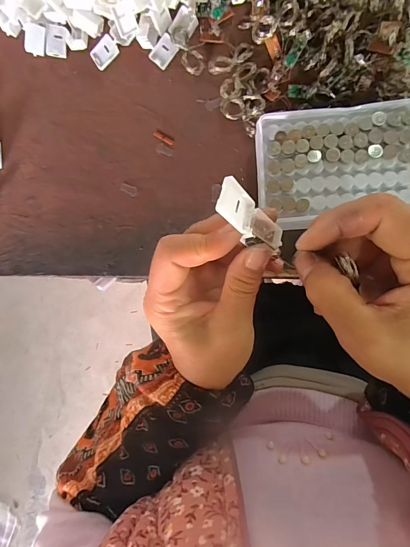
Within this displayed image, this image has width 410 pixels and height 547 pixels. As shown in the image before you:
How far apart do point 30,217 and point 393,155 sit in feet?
1.16

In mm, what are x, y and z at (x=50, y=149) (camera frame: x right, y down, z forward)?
(-162, -129, 352)

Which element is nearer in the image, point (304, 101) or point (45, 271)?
point (304, 101)

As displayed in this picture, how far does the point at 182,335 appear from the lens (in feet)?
0.67

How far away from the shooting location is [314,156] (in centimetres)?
28.2

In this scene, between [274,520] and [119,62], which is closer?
[274,520]

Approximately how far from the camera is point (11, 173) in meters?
0.36

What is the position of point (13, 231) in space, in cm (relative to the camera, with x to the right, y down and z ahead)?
(-20.7, -4.5, 36.3)

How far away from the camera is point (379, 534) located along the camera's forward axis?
18.9 cm

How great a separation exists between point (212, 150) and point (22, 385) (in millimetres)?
1200

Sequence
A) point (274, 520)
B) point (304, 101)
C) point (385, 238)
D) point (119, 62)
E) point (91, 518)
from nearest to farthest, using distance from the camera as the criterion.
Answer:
point (385, 238) → point (274, 520) → point (91, 518) → point (304, 101) → point (119, 62)

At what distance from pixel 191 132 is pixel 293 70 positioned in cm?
11.0

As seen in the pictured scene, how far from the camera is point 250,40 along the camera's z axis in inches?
12.49

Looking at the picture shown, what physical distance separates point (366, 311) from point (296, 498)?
14.0 centimetres

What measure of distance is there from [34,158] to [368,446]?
16.00 inches

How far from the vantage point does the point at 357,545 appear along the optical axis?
0.614 feet

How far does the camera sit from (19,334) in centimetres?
114.8

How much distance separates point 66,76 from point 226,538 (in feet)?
1.36

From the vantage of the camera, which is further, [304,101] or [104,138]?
[104,138]

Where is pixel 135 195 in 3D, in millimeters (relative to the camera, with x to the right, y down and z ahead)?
(-70, -79, 337)

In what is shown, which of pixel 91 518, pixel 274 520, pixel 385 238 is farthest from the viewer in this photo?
pixel 91 518

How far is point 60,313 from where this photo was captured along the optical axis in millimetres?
1111

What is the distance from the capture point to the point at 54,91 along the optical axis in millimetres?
349
